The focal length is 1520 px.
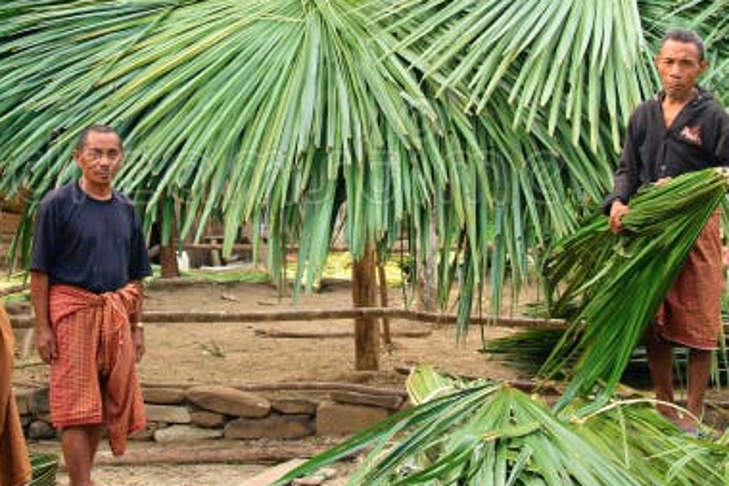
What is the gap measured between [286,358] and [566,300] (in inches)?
141

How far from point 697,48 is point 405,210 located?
1.11 m

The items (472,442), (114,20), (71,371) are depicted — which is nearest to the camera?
(472,442)

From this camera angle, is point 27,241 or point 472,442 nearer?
point 472,442

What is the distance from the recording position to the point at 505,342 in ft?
23.3

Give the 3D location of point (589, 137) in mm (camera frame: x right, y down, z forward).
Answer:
(733, -345, 4976)

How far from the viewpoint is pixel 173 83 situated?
17.8 feet

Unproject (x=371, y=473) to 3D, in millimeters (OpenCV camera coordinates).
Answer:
(16, 593, 3980)

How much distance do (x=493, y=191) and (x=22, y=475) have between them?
5.81ft

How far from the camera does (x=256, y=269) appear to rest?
10.9 metres

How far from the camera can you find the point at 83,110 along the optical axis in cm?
549

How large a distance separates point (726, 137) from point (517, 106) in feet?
2.90

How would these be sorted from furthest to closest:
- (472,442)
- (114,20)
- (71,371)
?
(114,20) → (71,371) → (472,442)

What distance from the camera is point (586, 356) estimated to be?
445cm

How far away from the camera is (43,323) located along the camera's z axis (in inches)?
186

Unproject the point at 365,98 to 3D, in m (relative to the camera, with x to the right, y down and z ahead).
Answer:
(0.00, -0.49, 5.19)

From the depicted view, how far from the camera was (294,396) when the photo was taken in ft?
20.9

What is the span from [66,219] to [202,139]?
0.65 m

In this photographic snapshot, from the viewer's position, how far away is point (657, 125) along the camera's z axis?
14.7ft

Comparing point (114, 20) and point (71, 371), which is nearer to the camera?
point (71, 371)

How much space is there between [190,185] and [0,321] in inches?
42.2

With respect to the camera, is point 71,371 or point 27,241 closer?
point 71,371

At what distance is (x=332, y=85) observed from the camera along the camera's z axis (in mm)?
5230
